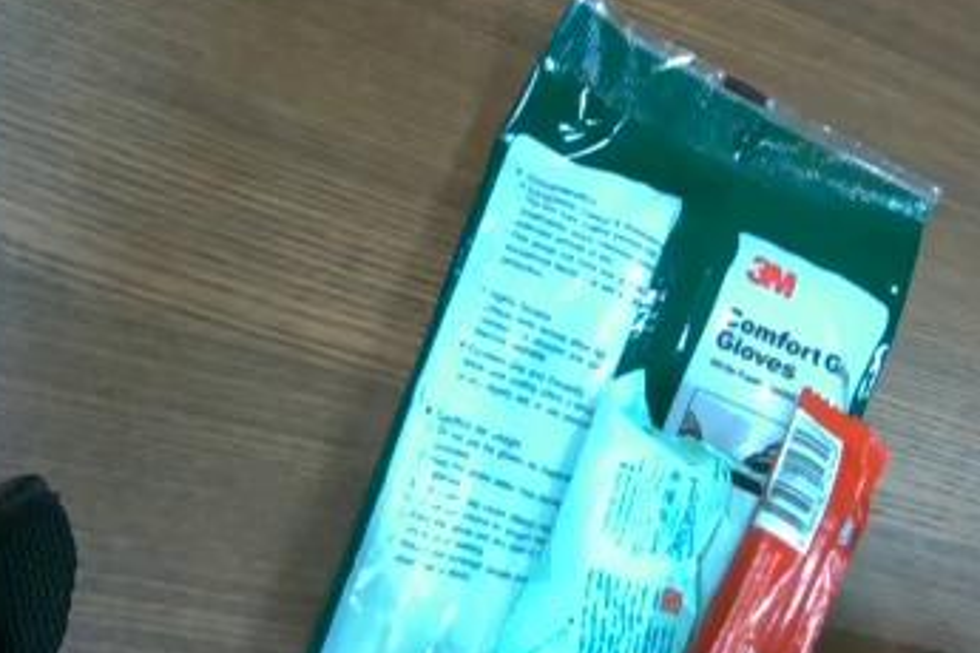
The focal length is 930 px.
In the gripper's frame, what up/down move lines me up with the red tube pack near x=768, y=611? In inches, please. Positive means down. 4.3
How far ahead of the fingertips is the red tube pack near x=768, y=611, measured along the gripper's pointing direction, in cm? 8.2
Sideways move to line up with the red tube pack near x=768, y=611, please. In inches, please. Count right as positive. 2.0
